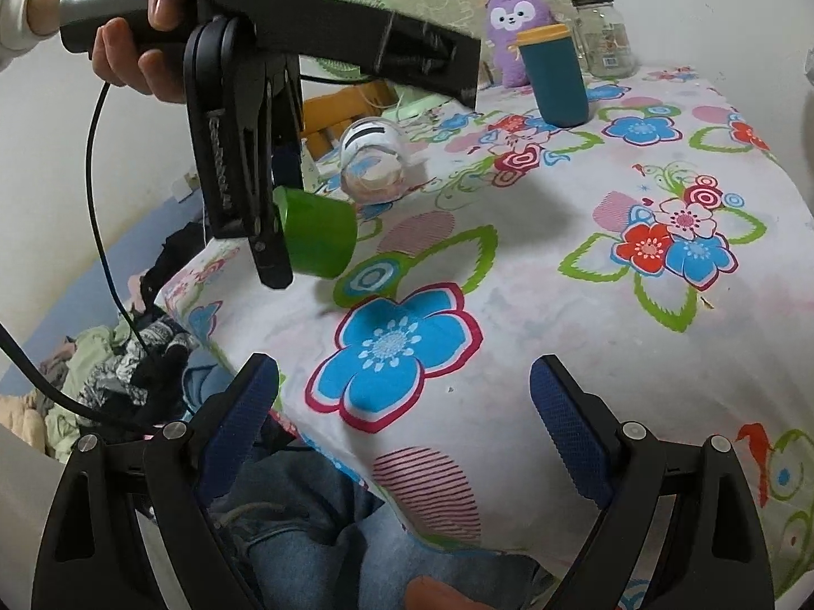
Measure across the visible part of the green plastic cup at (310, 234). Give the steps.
Actual size ~ 4.7 cm
Edges: (303, 274), (318, 196)
Size in the image = sqrt((318 - 303)**2 + (274 - 196)**2) = 79 px
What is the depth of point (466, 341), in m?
0.152
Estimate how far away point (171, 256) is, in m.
1.124
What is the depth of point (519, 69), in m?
0.529
